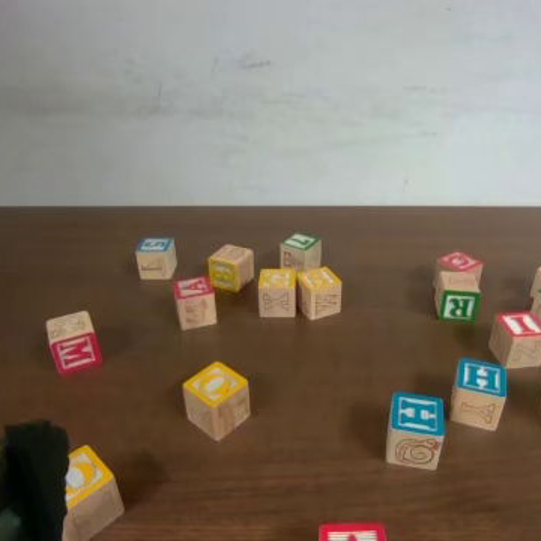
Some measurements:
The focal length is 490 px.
If the image were flipped left-to-right, on which side of the block seen at 214,389 would the cube seen at 415,430 be, right or left?

left

Sweeping your gaze from the left side of the picture, which of the block seen at 214,389 or the cube seen at 415,430 would you notice earlier?

the block

